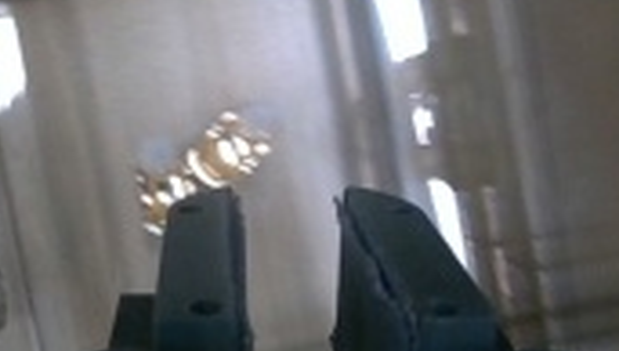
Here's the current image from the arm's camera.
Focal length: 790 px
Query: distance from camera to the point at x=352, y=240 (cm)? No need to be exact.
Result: Close to 9 cm.
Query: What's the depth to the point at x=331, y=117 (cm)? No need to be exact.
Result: Roughly 14 cm from the viewpoint.
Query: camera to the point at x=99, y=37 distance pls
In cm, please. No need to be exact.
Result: The camera is 13 cm from the point at x=99, y=37.
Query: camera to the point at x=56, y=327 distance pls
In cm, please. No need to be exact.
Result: Somewhere near 13 cm.
